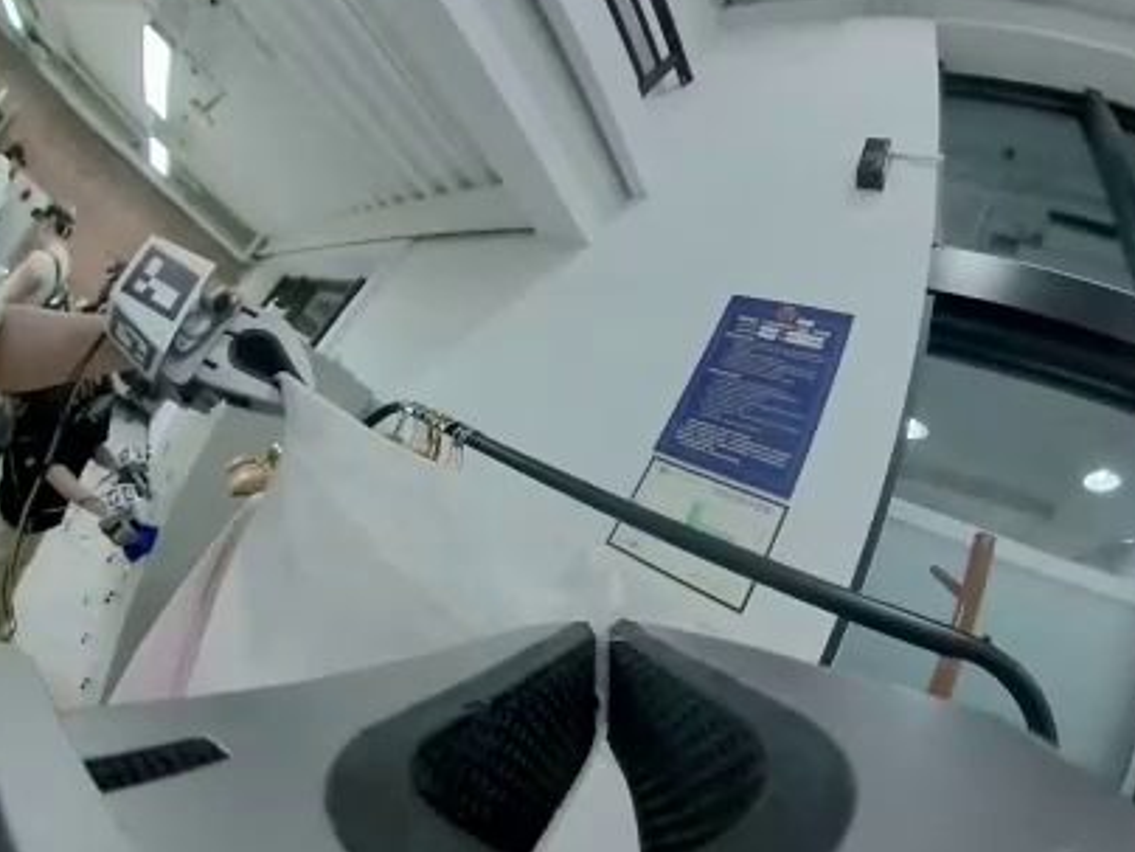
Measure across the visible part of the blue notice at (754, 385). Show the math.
Actual size ≈ 27.9 cm
Endpoints: (700, 364), (820, 411)
Size in pixels = √((820 − 700)² + (411 − 364)²) = 129 px
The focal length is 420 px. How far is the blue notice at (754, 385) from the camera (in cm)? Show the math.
Depth = focal length × actual size ÷ size in pixels = 420 × 27.9 ÷ 129 = 90.8 cm
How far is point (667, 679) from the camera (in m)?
0.081
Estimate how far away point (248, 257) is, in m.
4.490
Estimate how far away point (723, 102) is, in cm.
158.3
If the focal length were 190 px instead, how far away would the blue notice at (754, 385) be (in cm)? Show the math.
Depth = focal length × actual size ÷ size in pixels = 190 × 27.9 ÷ 129 = 41.1 cm
